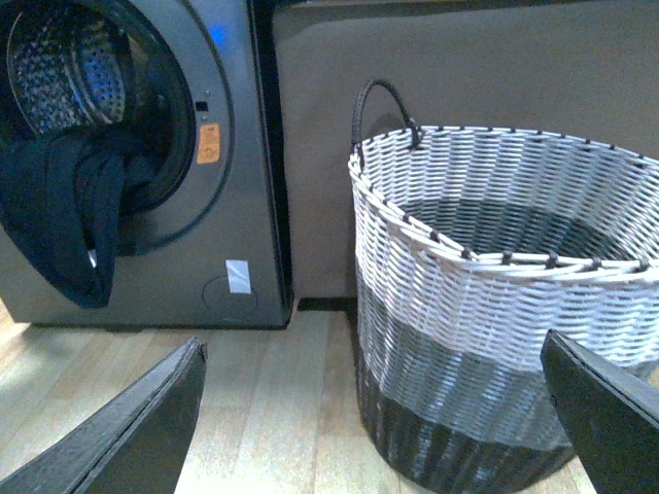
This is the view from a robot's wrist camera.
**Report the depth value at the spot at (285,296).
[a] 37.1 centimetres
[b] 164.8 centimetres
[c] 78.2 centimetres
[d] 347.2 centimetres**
c

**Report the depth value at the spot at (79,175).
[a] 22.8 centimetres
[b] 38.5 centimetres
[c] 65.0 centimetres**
c

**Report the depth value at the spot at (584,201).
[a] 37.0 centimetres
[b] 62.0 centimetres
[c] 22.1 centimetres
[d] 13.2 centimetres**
b

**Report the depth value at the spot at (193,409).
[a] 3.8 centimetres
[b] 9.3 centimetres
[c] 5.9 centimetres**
b

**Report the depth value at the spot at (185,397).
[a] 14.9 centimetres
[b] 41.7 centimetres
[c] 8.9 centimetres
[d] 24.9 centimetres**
c

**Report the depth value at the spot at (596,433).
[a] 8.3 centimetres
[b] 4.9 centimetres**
a

